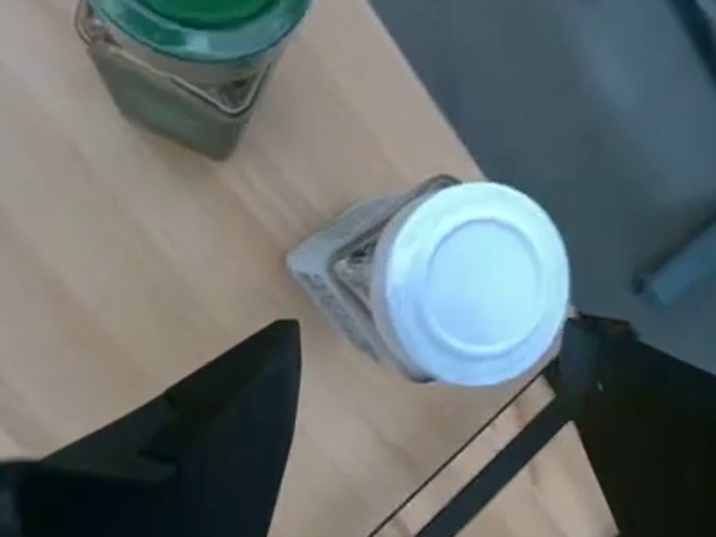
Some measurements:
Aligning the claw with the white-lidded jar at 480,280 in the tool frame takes 0.011 meters to the right and 0.006 meters up.
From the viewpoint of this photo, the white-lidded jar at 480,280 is 0.125 meters away.
